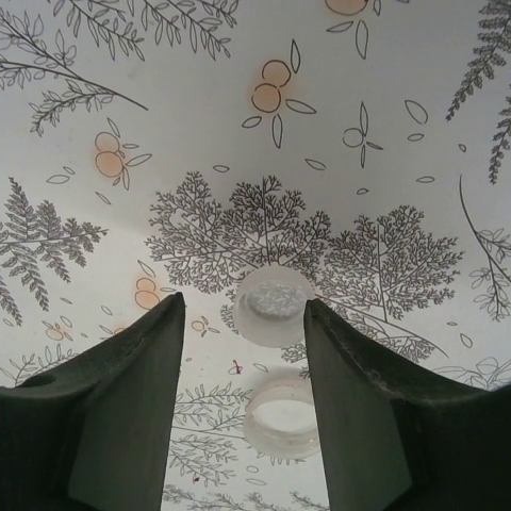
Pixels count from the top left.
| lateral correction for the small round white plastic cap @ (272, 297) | Right. |
